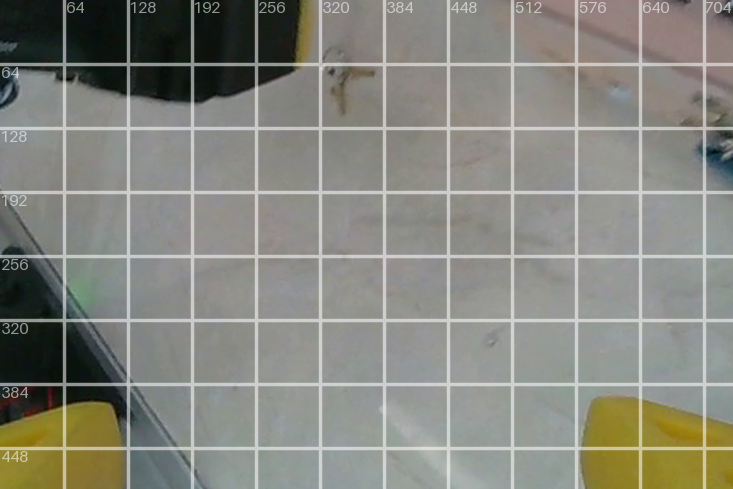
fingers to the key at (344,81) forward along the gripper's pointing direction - 29.0 centimeters.
